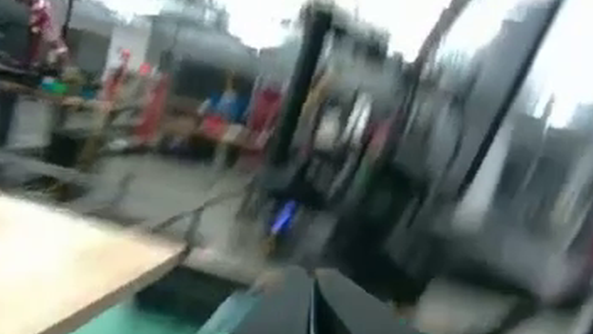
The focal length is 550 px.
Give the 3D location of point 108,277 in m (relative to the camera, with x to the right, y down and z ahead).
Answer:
(-0.121, 0.071, 0.340)

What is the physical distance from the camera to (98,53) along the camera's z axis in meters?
3.922

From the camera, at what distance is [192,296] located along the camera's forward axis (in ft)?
1.947

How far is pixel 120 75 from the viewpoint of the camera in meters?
3.951

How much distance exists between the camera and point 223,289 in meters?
0.619

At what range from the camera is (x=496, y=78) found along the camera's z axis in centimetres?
97.6

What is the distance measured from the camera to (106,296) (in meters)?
0.310

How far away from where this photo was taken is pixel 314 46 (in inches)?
45.90

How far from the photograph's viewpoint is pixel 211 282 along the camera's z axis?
0.626 metres

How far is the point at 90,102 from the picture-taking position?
3.947 meters
